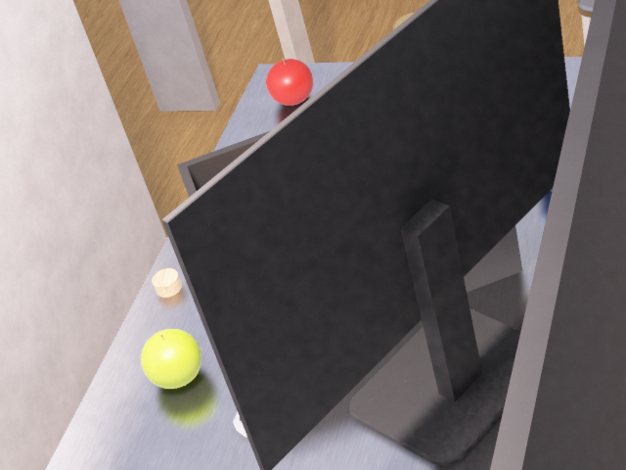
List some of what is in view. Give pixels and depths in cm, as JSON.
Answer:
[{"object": "cylinder", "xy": [166, 282], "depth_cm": 177.7}]

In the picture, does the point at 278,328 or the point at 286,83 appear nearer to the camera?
the point at 278,328

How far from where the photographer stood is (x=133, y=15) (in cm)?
361.2

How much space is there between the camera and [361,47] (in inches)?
152.17

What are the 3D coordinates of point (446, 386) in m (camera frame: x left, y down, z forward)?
(-0.159, 0.180, 1.499)

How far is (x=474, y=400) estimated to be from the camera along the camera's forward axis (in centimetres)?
150.3

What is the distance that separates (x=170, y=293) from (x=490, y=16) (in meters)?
0.664

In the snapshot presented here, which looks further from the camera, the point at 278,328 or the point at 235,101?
the point at 235,101

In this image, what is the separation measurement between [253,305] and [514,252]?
0.533 metres

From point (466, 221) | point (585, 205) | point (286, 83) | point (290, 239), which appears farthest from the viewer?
point (286, 83)

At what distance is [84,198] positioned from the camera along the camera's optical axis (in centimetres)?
228.4

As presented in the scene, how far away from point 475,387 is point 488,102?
353 millimetres

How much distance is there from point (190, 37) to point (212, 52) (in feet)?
1.411

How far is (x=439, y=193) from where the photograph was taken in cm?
138.8

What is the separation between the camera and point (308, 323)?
129.1cm

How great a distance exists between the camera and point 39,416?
2.163 metres

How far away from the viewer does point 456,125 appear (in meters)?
1.369

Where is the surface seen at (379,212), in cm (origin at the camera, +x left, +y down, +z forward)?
(-6.9, -2.3, 131.8)
